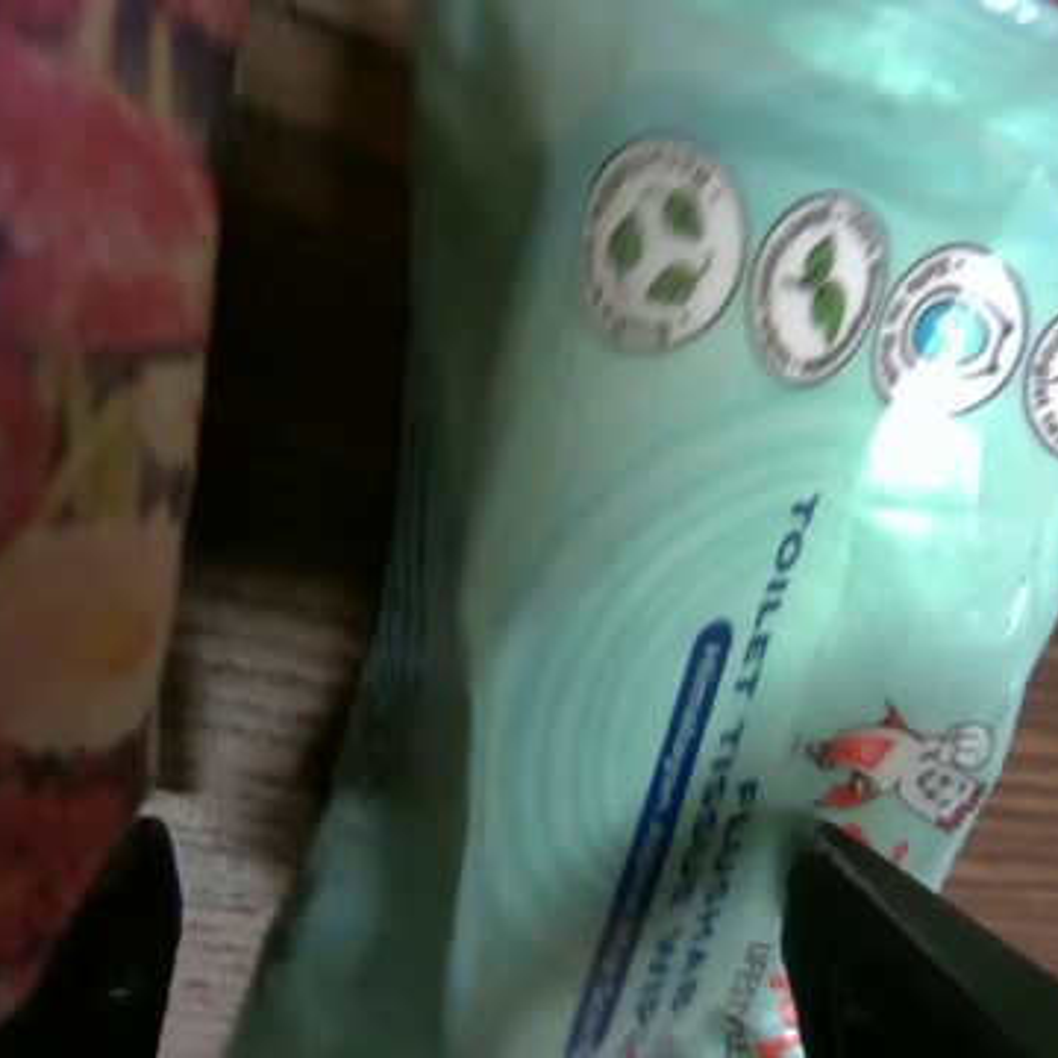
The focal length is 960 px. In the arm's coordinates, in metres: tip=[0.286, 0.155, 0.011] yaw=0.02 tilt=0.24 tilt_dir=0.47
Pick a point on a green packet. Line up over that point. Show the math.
Green packet: at (809, 218)
Spot straight below the gripper: (474, 874)
Error right in the picture ≈ 0.024 m
Error up in the picture ≈ 0.063 m
Picture right, in the arm's axes = (cos(yaw), sin(yaw)) = (cos(0.02), sin(0.02)) = (1.000, 0.020)
Picture up, in the arm's axes = (-sin(yaw), cos(yaw)) = (-0.020, 1.000)
Move = error right · picture right + error up · picture up = 0.024 · (1.000, 0.020) + 0.063 · (-0.020, 1.000) = (0.023, 0.063) m
Goal = tip + move = (0.286, 0.155) + (0.023, 0.063) = (0.309, 0.218) m
Distance to move = √(0.023² + 0.063²) = 0.067 m
Lined up before moving (within 0.02 m)? 0.067 ≥ 0.02, so no
